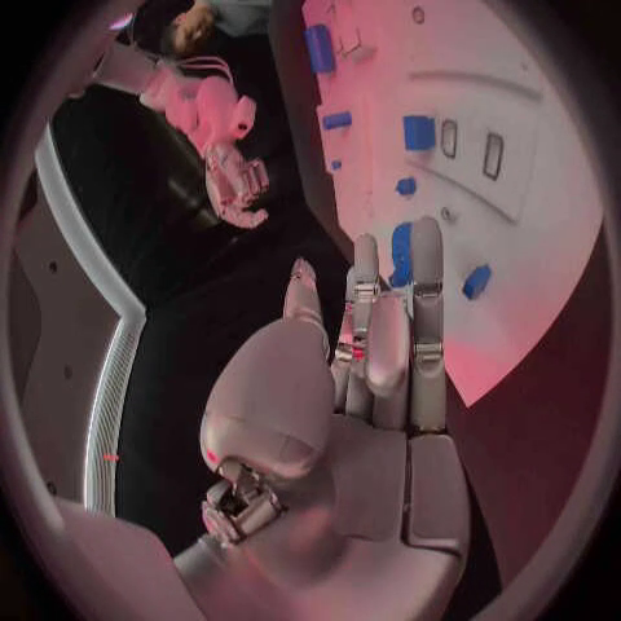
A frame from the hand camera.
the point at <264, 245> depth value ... 1.22 m
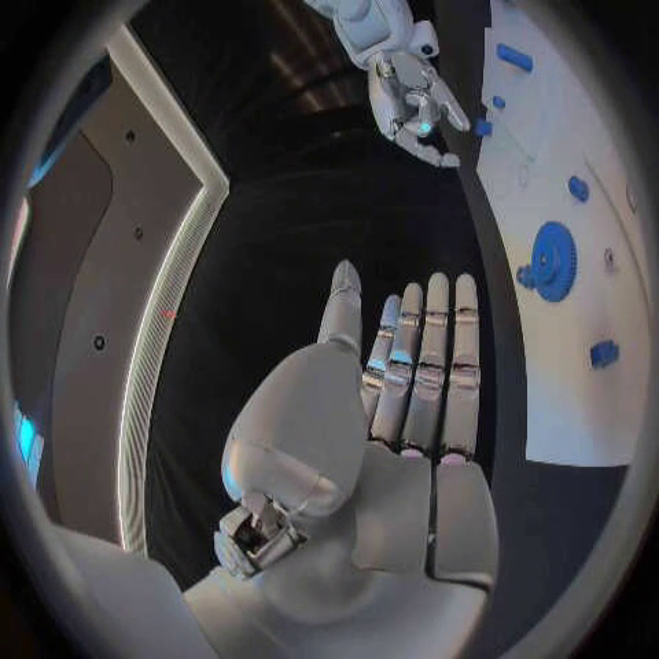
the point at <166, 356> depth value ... 1.00 m
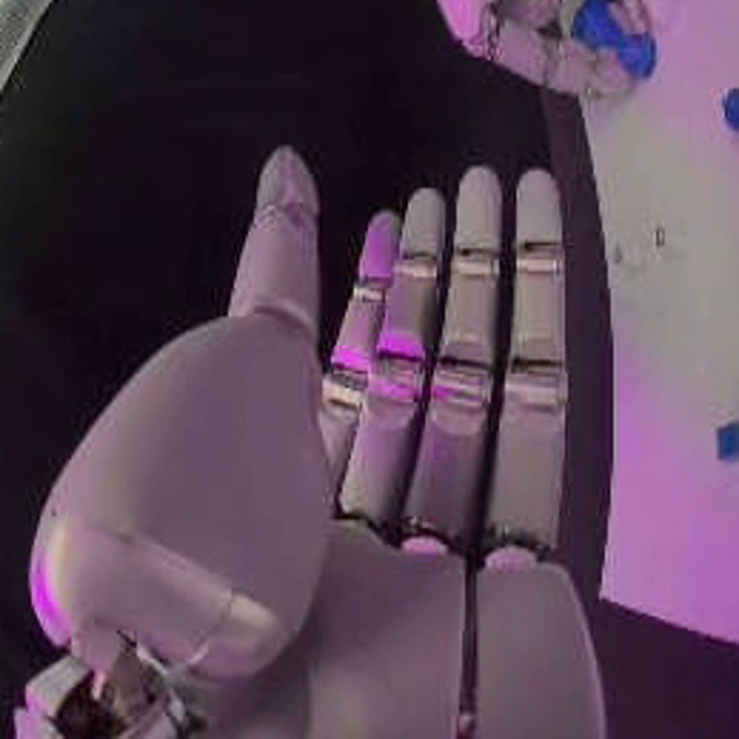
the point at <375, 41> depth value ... 0.78 m
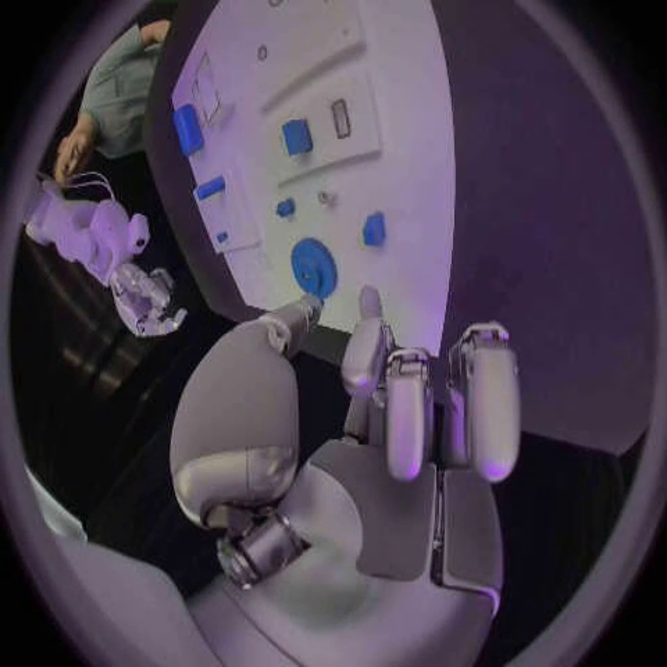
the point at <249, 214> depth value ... 0.22 m
